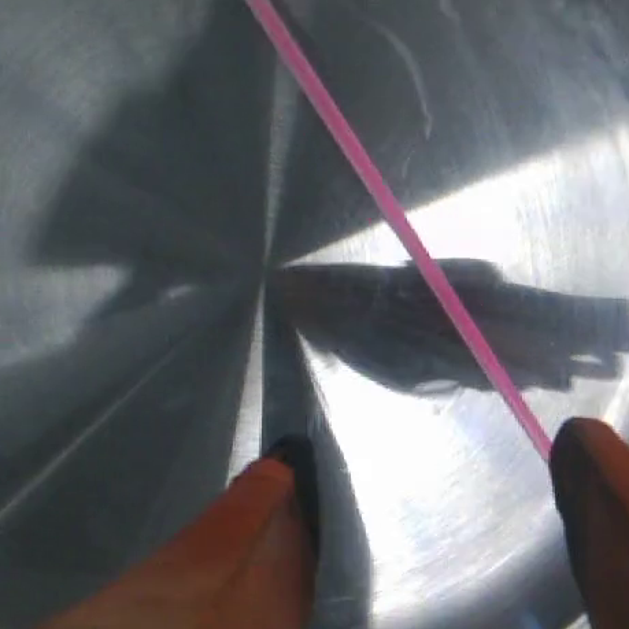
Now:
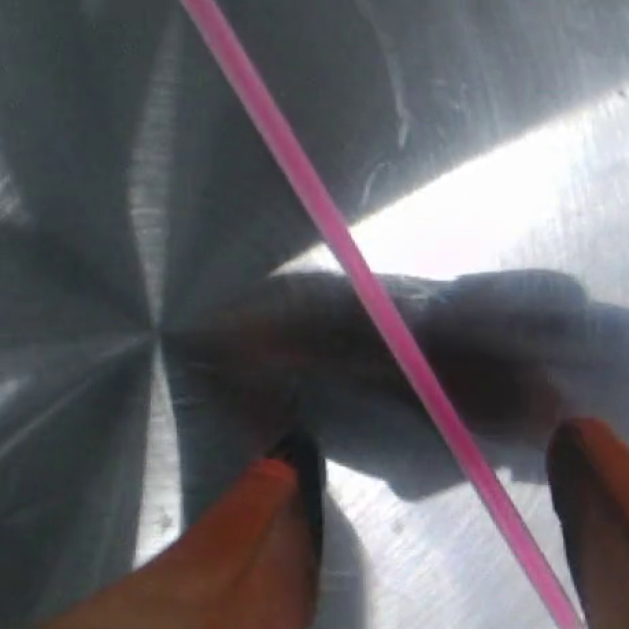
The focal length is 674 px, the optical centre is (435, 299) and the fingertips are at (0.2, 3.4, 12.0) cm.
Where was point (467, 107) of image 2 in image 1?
[473, 113]
